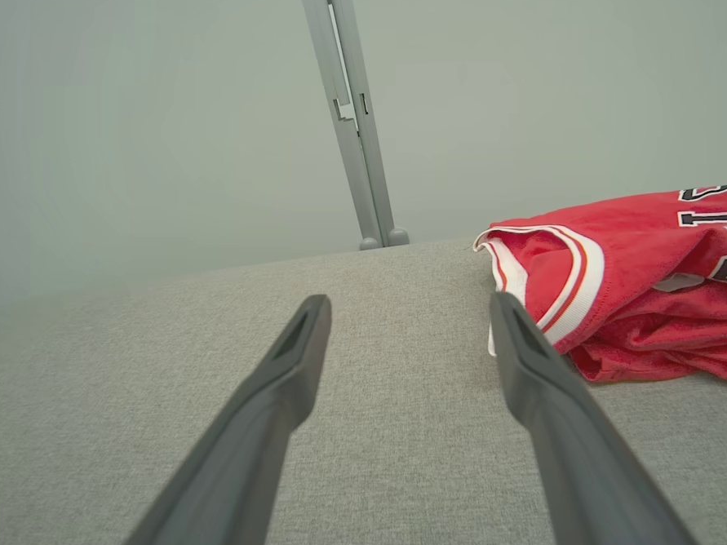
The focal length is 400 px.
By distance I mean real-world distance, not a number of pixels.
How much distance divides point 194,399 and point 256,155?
1.734 feet

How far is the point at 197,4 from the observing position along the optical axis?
24.83 inches

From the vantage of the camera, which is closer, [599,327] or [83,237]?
[599,327]

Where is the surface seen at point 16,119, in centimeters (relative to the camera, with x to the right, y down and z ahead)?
(-62.5, -27.6, 74.3)

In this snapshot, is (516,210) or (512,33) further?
(516,210)

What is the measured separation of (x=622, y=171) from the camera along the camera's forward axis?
682 millimetres

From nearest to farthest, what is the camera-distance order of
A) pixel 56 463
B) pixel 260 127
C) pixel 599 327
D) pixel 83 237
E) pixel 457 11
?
pixel 599 327 → pixel 56 463 → pixel 457 11 → pixel 260 127 → pixel 83 237

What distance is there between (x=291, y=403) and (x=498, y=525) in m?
0.159

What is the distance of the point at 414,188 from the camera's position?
0.740 m

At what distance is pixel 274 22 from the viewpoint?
0.632m

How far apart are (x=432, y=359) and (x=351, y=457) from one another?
0.087 meters

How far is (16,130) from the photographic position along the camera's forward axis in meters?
0.753

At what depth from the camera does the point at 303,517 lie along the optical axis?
211 millimetres

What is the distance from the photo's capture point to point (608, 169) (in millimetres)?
684

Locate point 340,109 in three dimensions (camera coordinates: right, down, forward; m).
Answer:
(-0.038, -0.276, 0.684)

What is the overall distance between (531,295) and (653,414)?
0.091 m

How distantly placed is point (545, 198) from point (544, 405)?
731 mm

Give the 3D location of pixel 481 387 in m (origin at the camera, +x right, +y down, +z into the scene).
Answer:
(0.075, 0.073, 0.250)

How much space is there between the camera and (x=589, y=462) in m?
0.063

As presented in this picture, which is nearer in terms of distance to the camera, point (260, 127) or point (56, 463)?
point (56, 463)

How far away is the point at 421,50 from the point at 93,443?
651 mm

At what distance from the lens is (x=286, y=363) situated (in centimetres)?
8.4

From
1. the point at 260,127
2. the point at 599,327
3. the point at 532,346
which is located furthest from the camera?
the point at 260,127
